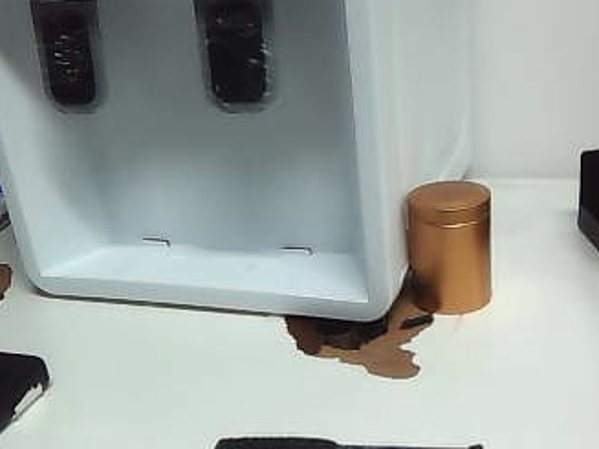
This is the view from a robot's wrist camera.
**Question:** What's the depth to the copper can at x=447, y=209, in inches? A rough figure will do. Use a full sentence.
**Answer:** The camera sees the copper can at x=447, y=209 at a depth of 18in.

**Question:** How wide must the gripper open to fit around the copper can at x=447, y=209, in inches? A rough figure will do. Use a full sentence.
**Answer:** The estimated width of the copper can at x=447, y=209 is 2in.

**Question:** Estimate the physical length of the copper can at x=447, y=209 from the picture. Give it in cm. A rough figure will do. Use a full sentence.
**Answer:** The longest visible dimension of the copper can at x=447, y=209 is 7cm.

